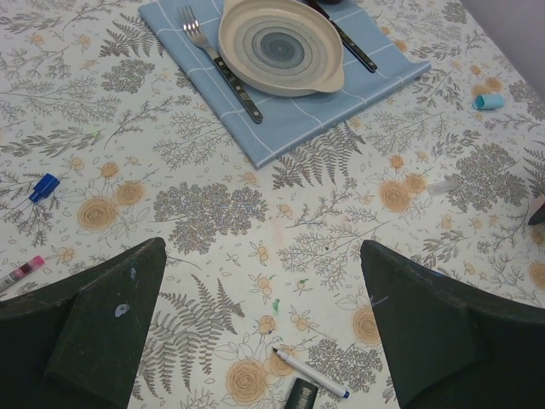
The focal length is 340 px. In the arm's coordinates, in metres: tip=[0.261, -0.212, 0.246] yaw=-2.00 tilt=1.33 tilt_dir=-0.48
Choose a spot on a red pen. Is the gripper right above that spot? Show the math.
Red pen: at (25, 267)
Where the gripper would land: (221, 316)
Error right in the image ≈ -0.196 m
Error up in the image ≈ 0.039 m
Image right, in the arm's axes = (cos(yaw), sin(yaw)) = (cos(-2.00), sin(-2.00)) = (-0.416, -0.909)
Image up, in the arm's axes = (-sin(yaw), cos(yaw)) = (0.909, -0.416)
Move = error right × image right + error up × image up = -0.196 × (-0.416, -0.909) + 0.039 × (0.909, -0.416) = (0.117, 0.162) m
Goal = tip + move = (0.261, -0.212) + (0.117, 0.162) = (0.378, -0.050) m
Distance to move = √(0.117² + 0.162²) = 0.200 m
Lined up (within 0.02 m)? 0.200 ≥ 0.02, so no
